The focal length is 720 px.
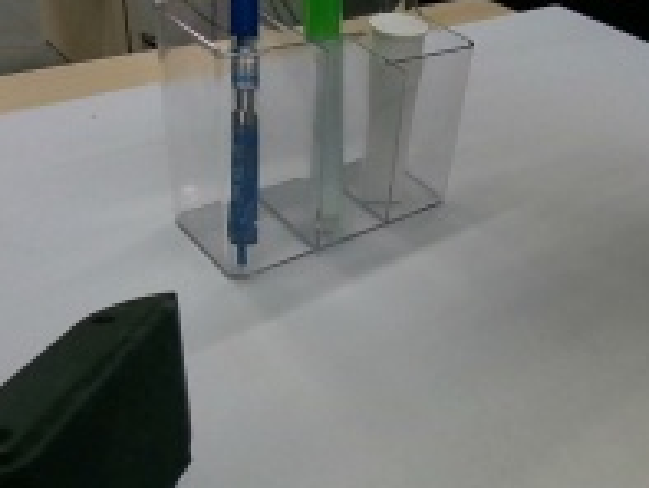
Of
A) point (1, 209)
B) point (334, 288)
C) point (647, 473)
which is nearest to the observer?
point (647, 473)

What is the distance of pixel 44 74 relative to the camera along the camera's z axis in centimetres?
52.1

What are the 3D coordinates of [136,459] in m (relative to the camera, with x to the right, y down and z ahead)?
(-0.020, 0.024, 0.081)

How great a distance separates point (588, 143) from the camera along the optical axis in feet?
1.448

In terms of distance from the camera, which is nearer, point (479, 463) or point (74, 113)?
point (479, 463)

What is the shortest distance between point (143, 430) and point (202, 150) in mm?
224

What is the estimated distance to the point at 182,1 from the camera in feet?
0.973

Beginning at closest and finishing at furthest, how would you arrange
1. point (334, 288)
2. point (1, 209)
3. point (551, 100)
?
point (334, 288) → point (1, 209) → point (551, 100)

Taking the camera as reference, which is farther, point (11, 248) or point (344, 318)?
point (11, 248)

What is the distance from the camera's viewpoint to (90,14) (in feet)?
6.151

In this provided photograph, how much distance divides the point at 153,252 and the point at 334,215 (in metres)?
0.081

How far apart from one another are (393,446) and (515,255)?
0.134 meters

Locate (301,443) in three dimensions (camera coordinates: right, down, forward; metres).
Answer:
(-0.007, 0.068, 0.245)

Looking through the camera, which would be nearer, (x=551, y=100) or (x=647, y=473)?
(x=647, y=473)

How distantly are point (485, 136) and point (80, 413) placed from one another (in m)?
0.397

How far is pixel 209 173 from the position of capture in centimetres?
29.9

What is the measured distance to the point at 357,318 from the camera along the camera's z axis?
0.976 ft

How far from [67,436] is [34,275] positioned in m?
0.259

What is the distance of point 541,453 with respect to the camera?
243mm

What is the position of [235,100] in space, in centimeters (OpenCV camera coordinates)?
(-3.1, -5.1, 26.7)

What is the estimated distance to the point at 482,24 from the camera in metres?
0.616

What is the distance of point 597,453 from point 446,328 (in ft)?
0.265

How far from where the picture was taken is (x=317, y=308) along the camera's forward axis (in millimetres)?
302
